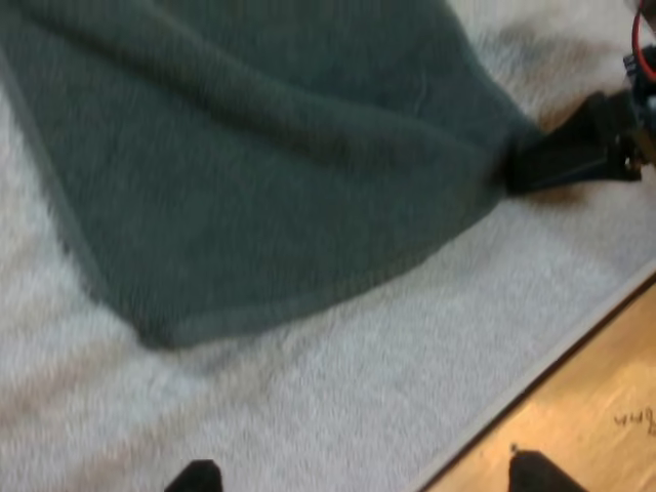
| the surface at (x=91, y=155) depth estimate | 319 millimeters |
| dist the surface at (x=237, y=55) to the surface at (x=494, y=217) | 189 millimeters |
| the surface at (x=237, y=55) range from camera | 361 millimeters |
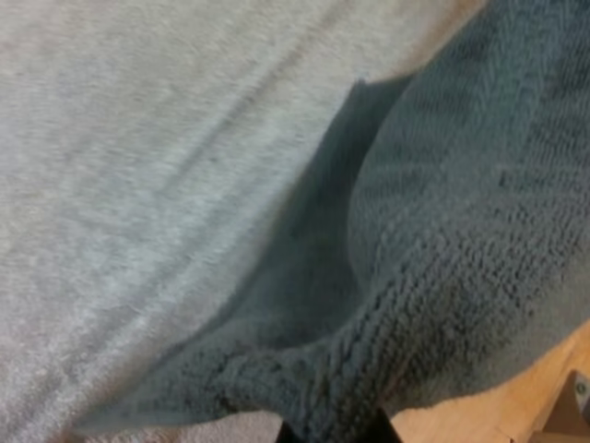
| the surface at (x=3, y=328) depth estimate | 337 millimeters |
| dist the surface at (x=3, y=328) to the surface at (x=304, y=208) | 193 millimeters |
| the surface at (x=87, y=103) range from camera | 382 millimeters |
